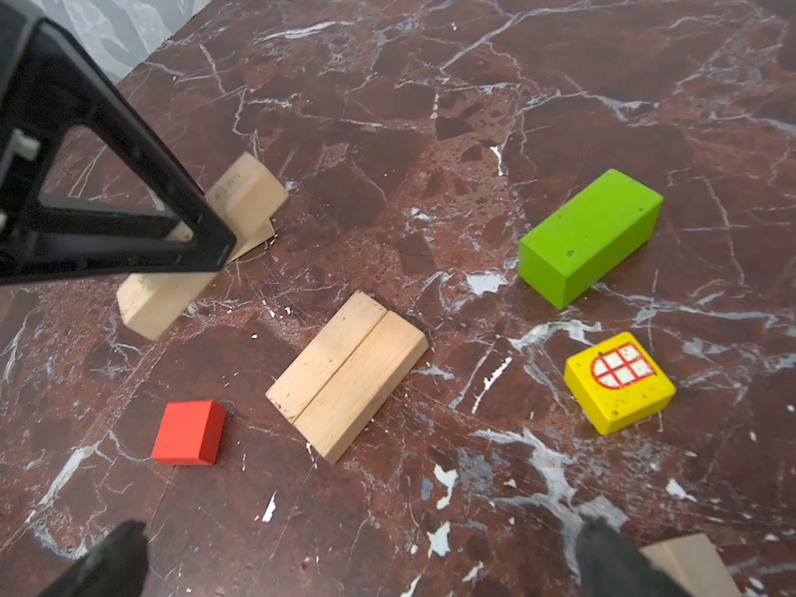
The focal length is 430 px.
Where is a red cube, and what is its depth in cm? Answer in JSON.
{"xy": [187, 442], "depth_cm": 23.1}
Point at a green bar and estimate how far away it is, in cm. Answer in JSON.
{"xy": [601, 226], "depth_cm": 20.6}
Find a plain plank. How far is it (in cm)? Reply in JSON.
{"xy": [306, 376], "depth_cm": 23.0}
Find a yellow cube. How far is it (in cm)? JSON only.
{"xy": [623, 389], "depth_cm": 17.5}
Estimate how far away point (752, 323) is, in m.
0.191
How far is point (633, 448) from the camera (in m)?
0.181
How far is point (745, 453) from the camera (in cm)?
16.9
